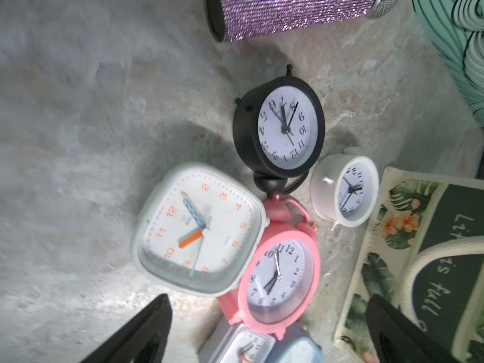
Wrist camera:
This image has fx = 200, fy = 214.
(1) In the left-right direction, how far is the black twin-bell alarm clock near column 279, row 119 from the fingers in cm?
Solution: right by 1.0 cm
(2) In the left-right direction, how far is the pink round alarm clock near column 271, row 298 from the fingers in cm?
Solution: right by 0.3 cm
(3) In the left-right direction, how far is the white clock near column 344, row 178 from the fingers?
Options: left by 9.4 cm | right by 9.4 cm
Solution: right by 9.4 cm
